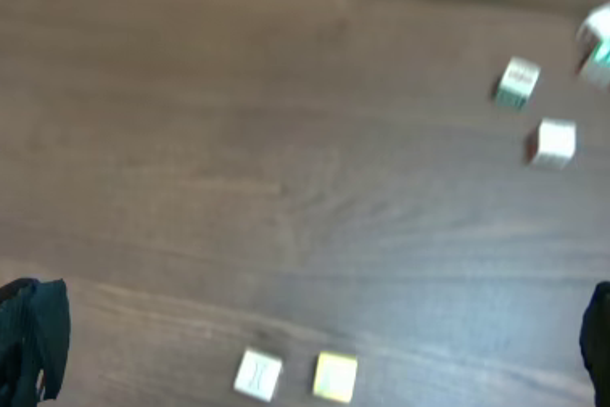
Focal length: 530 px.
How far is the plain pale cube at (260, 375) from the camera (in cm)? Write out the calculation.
True size ≈ 3.1 cm
Opposite edges: (239, 368), (277, 381)
Size in pixels = √((277 - 239)² + (381 - 368)²) = 40 px
Distance from the camera = focal length × true size / size in pixels = 530 × 3.1 / 40 = 41.1 cm
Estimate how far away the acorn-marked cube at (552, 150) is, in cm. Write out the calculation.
True size ≈ 4.5 cm
Opposite edges: (552, 119), (552, 168)
Size in pixels = 168 - 119 = 49 px
Distance from the camera = focal length × true size / size in pixels = 530 × 4.5 / 49 = 48.7 cm
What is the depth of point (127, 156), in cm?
52.9
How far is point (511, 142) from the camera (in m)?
0.51
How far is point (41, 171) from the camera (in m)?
0.53
